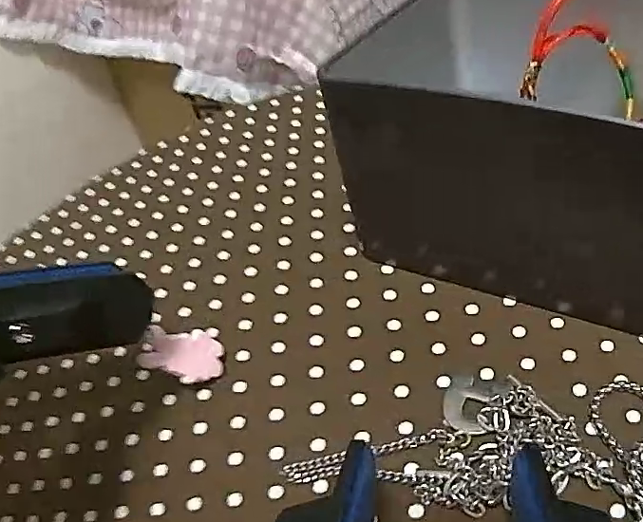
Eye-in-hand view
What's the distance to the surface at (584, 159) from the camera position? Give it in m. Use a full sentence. Along the camera's viewing axis, the surface at (584, 159) is 0.12 m out.
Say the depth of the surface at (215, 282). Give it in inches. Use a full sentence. The camera is separated from the surface at (215, 282) by 8 in.
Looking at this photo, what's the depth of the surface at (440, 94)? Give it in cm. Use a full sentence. The z-distance from the camera to the surface at (440, 94) is 13 cm.
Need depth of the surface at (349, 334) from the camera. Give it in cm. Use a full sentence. From the viewpoint of this photo, the surface at (349, 334) is 17 cm away.
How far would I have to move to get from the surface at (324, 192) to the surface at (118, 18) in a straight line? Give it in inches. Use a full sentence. The direct distance between the surface at (324, 192) and the surface at (118, 18) works out to 32 in.
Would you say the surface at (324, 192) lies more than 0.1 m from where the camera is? Yes.
